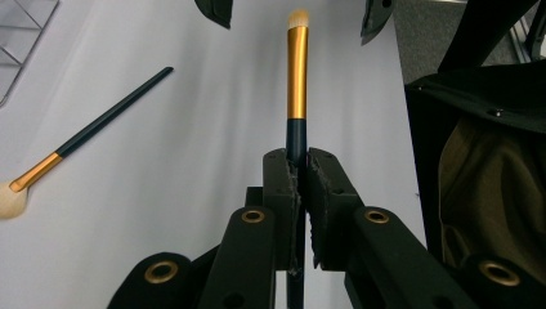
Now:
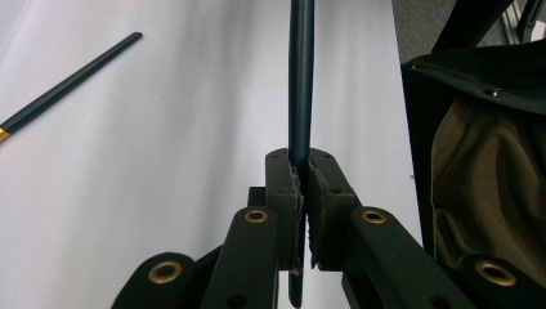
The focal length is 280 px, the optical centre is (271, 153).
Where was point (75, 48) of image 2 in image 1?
[115, 81]
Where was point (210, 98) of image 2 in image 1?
[233, 125]
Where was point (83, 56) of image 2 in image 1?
[122, 88]
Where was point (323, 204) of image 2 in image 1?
on the gripper
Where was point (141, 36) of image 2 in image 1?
[171, 70]
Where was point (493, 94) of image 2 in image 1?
[497, 114]
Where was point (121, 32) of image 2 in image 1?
[155, 67]
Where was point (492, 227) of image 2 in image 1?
[498, 242]
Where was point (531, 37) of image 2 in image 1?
[540, 52]
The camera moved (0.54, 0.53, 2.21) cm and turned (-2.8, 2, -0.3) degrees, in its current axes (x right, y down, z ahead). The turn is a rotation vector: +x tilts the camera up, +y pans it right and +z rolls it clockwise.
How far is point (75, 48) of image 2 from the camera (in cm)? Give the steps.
Match in image 1: (115, 81)
Lens distortion: small
Corrected for the turn = (115, 81) rotated by (2.8, -2, 0.3) degrees = (100, 64)
Disparity in x = 100 − 75 = 25 px
Pixels from centre = 100 − 271 = -171 px
Depth = (focal length × move right − pixels from centre × move ahead) ÷ disparity = (280 × 0.54 − (-171) × 2.21) ÷ 25 = (151.2 − (-377.91)) ÷ 25 = 529.11 ÷ 25 = 21.2 cm
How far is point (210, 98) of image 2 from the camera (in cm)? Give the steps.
Match in image 1: (233, 125)
Lens distortion: small
Corrected for the turn = (233, 125) rotated by (2.8, -2, 0.3) degrees = (223, 111)
Disparity in x = 223 − 210 = 13 px
Pixels from centre = 223 − 271 = -48 px
Depth = (focal length × move right − pixels from centre × move ahead) ÷ disparity = (280 × 0.54 − (-48) × 2.21) ÷ 13 = (151.2 − (-106.08)) ÷ 13 = 257.28 ÷ 13 = 19.8 cm
